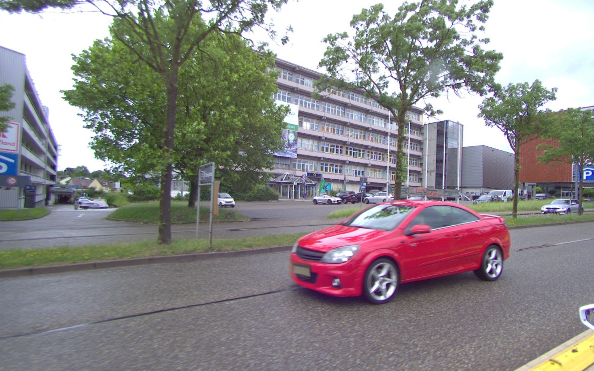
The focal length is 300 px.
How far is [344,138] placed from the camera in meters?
69.7

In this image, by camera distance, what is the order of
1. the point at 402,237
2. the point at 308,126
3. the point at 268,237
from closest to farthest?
the point at 402,237 → the point at 268,237 → the point at 308,126

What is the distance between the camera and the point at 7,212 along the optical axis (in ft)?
73.0

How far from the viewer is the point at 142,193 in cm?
4314

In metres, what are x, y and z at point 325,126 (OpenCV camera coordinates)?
(5.86, -13.12, 67.96)

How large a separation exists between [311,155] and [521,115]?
4962 centimetres

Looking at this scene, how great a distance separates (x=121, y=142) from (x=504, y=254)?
705 inches

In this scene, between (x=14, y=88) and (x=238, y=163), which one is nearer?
(x=14, y=88)

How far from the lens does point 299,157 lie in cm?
6376

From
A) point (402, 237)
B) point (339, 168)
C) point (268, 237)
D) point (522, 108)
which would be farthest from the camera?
point (339, 168)

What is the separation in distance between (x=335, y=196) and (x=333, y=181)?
3035 cm

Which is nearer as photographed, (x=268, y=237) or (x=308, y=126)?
(x=268, y=237)

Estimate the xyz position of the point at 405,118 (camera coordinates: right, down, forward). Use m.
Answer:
(4.29, -2.71, 12.35)

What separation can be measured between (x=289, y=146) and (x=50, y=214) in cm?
4229

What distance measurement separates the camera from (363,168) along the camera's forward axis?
247ft

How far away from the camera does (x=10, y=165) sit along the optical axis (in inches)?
1238

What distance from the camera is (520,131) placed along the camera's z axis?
55.3 feet

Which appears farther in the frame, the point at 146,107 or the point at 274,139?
the point at 274,139

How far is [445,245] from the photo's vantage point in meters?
4.84

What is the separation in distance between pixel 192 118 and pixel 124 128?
129 inches

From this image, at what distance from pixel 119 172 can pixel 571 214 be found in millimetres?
29353

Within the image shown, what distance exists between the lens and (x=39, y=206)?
83.2 feet

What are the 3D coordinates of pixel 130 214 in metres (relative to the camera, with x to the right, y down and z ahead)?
(-8.96, 1.34, 16.19)
